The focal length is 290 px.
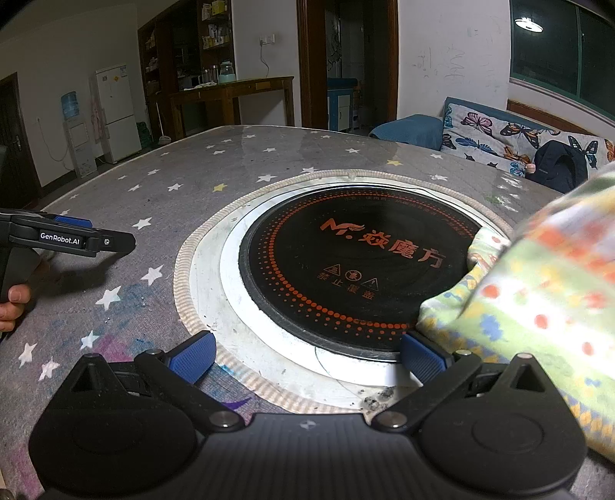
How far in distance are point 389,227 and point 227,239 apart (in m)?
0.15

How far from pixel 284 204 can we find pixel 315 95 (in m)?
2.31

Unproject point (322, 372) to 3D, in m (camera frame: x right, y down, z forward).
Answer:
(0.007, 0.057, 0.146)

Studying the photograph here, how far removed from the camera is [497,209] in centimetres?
29.2

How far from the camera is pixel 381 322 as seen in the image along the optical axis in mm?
174

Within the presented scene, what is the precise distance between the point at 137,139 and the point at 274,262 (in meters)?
4.16

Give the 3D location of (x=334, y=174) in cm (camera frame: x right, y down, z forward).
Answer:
(3.3, -12.2, 36.4)

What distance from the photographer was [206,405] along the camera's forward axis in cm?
6.0

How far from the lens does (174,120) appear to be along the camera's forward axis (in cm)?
192.6

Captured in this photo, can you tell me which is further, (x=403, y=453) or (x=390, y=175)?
(x=390, y=175)

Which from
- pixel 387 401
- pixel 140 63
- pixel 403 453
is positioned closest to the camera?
pixel 403 453

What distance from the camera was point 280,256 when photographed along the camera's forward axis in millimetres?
230

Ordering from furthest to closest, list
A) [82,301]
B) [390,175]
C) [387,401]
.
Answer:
[390,175] → [82,301] → [387,401]

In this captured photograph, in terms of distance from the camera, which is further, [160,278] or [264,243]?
[264,243]

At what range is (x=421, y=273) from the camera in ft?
0.69

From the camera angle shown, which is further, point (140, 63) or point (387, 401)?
point (140, 63)

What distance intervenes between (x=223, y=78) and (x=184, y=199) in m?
2.42

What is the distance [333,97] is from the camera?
2600 millimetres

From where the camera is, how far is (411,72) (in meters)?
1.51

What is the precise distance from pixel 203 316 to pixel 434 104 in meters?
2.00

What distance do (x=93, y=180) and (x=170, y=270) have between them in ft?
1.34

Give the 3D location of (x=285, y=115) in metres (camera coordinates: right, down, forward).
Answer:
(-0.219, -1.344, 2.277)

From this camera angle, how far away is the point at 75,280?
20.2cm
